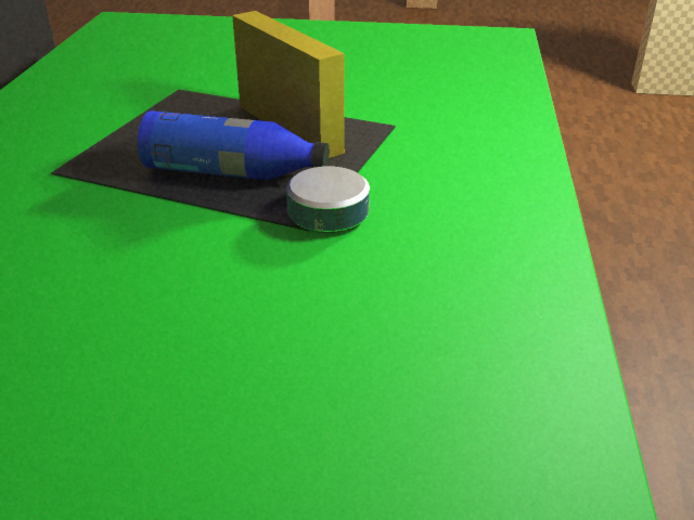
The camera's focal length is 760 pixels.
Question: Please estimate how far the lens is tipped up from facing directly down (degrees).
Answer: ~55 degrees

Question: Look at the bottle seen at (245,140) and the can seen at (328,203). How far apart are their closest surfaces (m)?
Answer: ~0.009 m

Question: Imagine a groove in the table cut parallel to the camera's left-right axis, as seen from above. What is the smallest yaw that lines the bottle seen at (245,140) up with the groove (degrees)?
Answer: ~12 degrees

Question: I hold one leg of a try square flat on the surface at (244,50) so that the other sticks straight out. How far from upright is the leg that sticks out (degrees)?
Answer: ~90 degrees

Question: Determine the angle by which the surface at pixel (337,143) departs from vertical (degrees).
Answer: ~0 degrees

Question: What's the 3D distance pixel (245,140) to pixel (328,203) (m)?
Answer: ~0.136 m

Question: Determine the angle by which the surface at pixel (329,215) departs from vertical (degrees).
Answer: ~0 degrees

